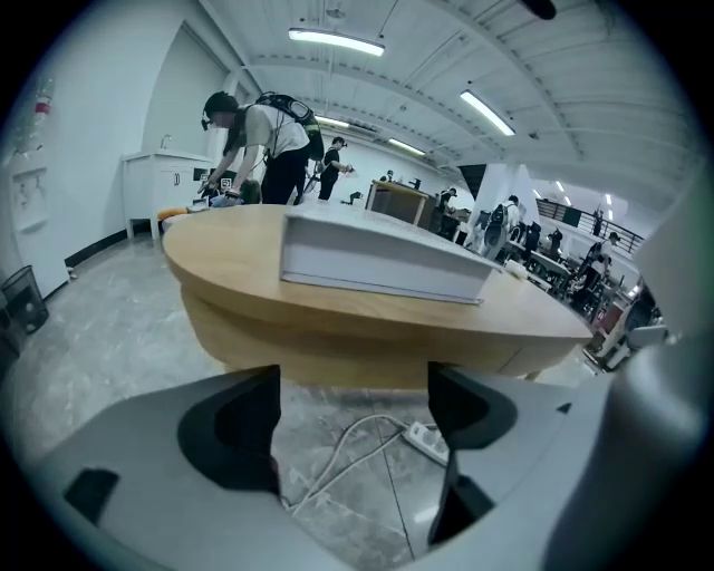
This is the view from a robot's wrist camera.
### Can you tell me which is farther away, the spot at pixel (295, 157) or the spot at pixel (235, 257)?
the spot at pixel (295, 157)

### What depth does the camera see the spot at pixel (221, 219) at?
17.8 cm

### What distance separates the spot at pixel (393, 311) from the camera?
9.2 cm

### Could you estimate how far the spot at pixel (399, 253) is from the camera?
9.7 cm

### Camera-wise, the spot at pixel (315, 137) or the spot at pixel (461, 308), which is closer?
the spot at pixel (461, 308)

